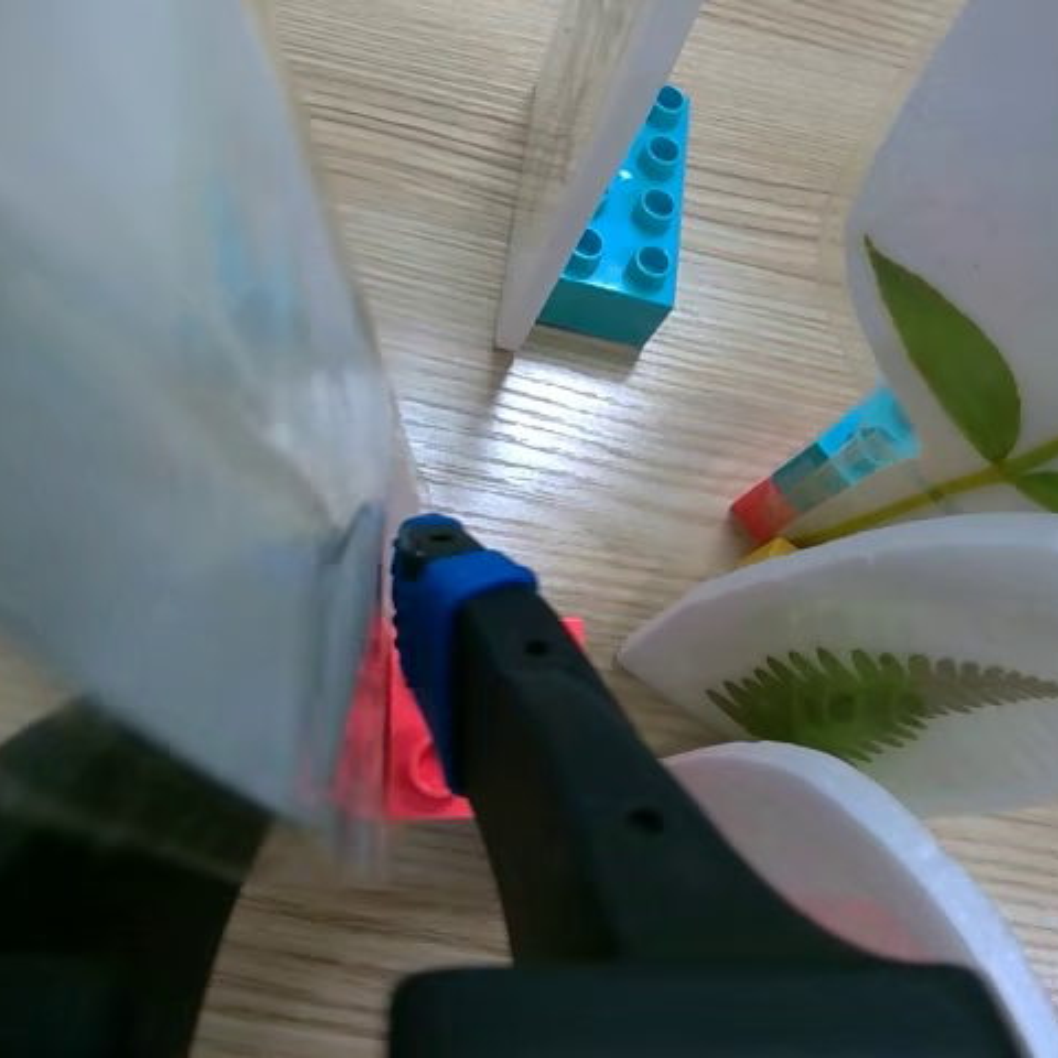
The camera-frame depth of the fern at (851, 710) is 141 mm.
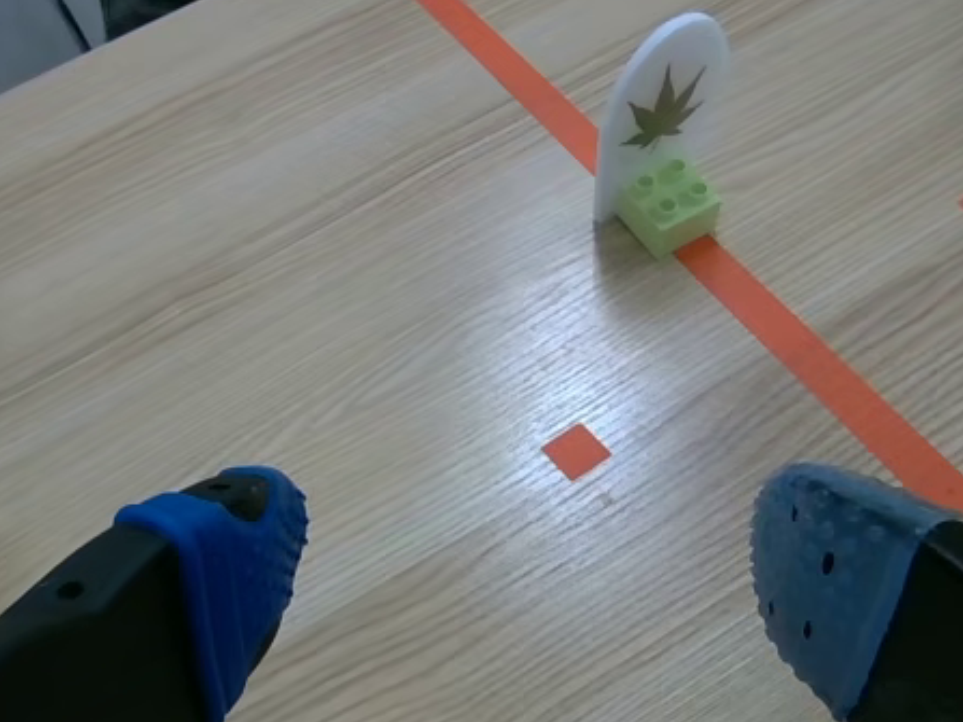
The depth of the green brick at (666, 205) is 360 mm.
